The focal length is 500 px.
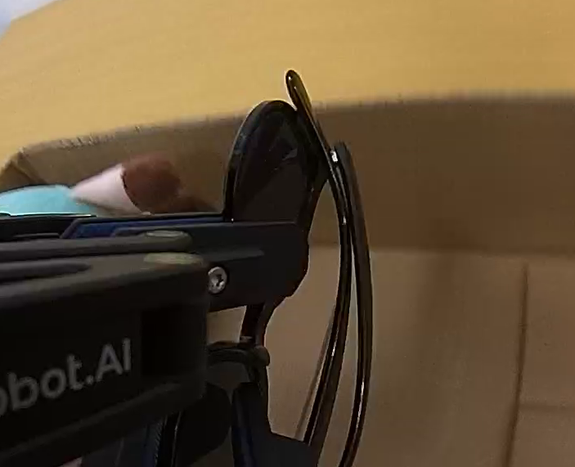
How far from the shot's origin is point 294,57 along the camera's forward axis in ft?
1.139

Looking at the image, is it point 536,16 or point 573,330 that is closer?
point 573,330

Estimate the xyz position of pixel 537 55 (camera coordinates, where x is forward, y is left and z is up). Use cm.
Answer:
(27.3, -16.0, 11.0)

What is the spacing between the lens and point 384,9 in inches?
13.78

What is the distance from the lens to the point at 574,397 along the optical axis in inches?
6.18

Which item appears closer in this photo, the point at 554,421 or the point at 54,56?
the point at 554,421

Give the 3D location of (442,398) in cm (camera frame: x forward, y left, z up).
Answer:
(17.5, -6.0, -6.0)

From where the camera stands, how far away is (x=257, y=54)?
0.367m

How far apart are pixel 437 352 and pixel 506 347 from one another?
0.028 meters

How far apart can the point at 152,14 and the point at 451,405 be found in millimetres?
485

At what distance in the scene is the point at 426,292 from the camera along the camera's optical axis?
8.02 inches

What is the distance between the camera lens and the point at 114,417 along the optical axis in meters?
0.060

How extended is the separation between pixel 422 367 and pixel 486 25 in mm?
240

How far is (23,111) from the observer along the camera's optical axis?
47.5cm

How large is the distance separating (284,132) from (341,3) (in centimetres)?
26.3

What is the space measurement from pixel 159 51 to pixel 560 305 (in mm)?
388

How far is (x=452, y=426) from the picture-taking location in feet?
0.551

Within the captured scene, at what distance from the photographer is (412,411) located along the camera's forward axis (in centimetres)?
17.6

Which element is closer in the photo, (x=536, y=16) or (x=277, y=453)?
(x=277, y=453)

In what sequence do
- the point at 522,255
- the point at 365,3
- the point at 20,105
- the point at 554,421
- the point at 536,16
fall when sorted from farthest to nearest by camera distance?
the point at 20,105 > the point at 365,3 > the point at 536,16 > the point at 522,255 > the point at 554,421

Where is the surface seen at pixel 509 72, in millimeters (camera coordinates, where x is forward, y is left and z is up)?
(271, -136, 96)

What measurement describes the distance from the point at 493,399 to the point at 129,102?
0.345 m

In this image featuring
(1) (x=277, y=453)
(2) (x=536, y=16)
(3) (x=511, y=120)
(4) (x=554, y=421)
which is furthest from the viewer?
(2) (x=536, y=16)
